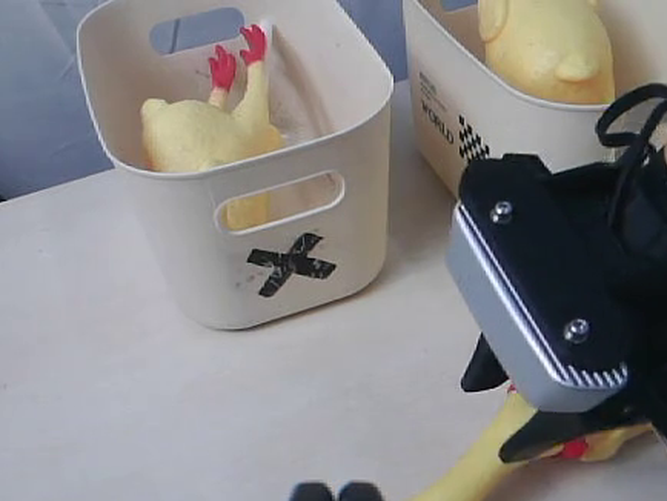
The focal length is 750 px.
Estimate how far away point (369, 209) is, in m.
0.48
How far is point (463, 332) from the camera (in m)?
0.51
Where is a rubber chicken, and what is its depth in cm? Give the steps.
Pixel: (549, 46)
Opposite edges: (486, 52), (610, 52)
Span in pixels = 610 - 486 = 124 px
Real span ≈ 8.3 cm
Distance = focal length × real span / span in pixels = 750 × 8.3 / 124 = 50.2 cm
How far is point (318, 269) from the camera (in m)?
0.50
